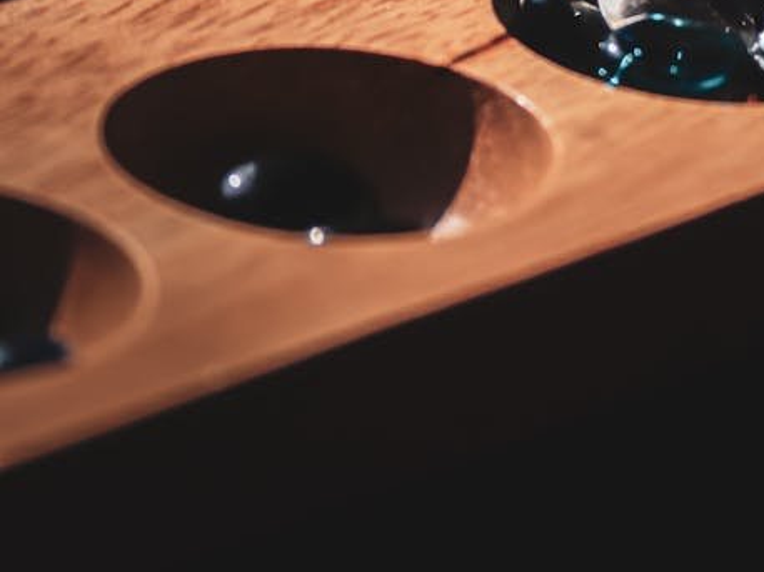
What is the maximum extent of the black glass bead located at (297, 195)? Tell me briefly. close to 2.0 centimeters
